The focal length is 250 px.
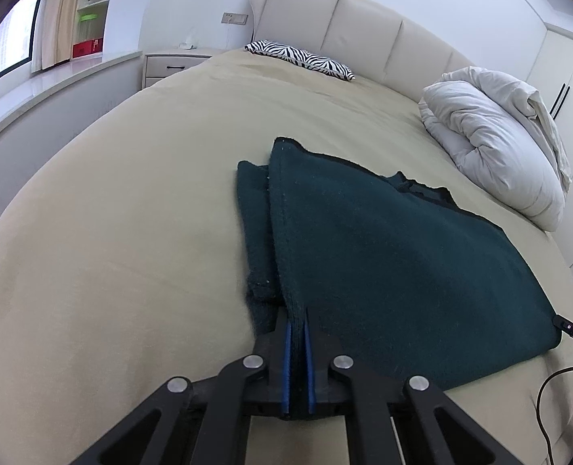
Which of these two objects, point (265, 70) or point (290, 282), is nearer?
point (290, 282)

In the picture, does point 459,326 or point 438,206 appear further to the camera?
point 438,206

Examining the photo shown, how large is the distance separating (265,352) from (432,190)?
32.7cm

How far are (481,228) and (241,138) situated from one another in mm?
341

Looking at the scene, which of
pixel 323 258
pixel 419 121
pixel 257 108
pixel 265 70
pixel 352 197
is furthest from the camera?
pixel 419 121

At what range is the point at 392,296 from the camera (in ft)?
0.48

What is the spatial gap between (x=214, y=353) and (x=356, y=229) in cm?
12.8

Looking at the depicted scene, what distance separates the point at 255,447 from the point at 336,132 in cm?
38.9

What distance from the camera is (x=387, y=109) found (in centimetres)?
75.8

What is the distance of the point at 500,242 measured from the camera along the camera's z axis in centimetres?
26.7

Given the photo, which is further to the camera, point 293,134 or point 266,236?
point 293,134

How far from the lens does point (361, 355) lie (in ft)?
0.38

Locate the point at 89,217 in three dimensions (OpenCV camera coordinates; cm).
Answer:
(-14.2, -1.3, 13.6)

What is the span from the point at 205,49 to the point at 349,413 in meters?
1.76

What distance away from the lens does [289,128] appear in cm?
31.8

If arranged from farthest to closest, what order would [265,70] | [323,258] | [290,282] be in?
[265,70] → [323,258] → [290,282]

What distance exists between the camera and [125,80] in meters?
0.95

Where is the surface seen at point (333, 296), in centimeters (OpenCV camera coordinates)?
(2.6, 3.6, 13.5)

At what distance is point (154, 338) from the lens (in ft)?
0.33

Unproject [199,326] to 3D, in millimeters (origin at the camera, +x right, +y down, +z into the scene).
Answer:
(-44, 46, 112)

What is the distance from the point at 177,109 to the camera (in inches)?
11.50

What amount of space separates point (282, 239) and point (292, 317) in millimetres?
54

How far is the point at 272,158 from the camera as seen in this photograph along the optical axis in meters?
0.22
